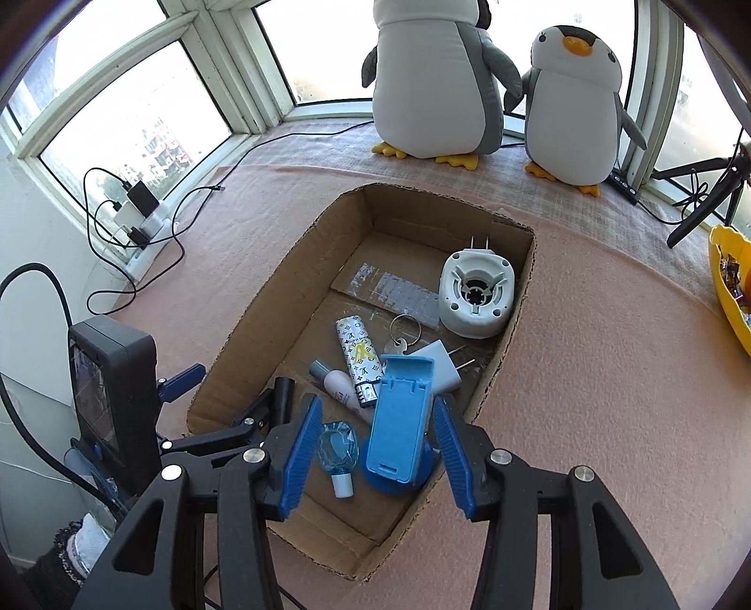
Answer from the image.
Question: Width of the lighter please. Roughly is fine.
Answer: Maybe 1 inch.

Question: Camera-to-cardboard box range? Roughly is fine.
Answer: Roughly 11 inches from the viewpoint.

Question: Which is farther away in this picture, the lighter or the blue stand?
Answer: The lighter is deeper.

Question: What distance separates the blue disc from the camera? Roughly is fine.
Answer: 7 inches, roughly.

